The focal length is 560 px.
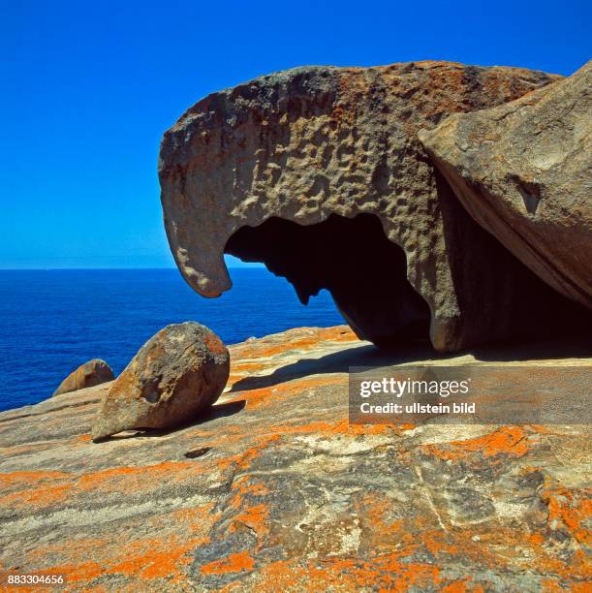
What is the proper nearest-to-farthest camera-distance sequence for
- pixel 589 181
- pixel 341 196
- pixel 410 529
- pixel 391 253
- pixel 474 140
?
pixel 410 529 < pixel 589 181 < pixel 474 140 < pixel 341 196 < pixel 391 253

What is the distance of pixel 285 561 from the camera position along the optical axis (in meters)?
2.70

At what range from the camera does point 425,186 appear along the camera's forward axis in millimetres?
6227

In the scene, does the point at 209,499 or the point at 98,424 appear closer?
the point at 209,499

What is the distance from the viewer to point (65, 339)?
39844 millimetres

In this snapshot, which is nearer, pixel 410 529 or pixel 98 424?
pixel 410 529

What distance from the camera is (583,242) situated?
15.6ft

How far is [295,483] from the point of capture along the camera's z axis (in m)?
3.42

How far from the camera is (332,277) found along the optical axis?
29.8 ft

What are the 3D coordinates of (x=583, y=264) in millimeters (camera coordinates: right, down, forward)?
(2532, -286, 4953)

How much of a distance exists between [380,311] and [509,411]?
187 inches

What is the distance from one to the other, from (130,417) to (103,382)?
6.45 m

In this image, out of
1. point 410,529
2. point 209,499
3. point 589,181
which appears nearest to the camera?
point 410,529

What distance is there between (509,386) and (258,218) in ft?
11.4

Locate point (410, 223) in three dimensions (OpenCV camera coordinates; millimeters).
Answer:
(1271, -813, 6258)

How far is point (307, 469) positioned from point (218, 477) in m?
0.67

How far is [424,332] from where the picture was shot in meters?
8.53

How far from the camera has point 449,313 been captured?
20.4ft

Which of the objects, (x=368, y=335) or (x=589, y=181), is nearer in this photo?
(x=589, y=181)

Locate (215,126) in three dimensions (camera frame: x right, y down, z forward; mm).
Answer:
(-950, -2008, 6648)

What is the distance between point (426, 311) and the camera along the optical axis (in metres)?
8.35

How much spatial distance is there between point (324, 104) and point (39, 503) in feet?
16.0

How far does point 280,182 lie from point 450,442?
154 inches
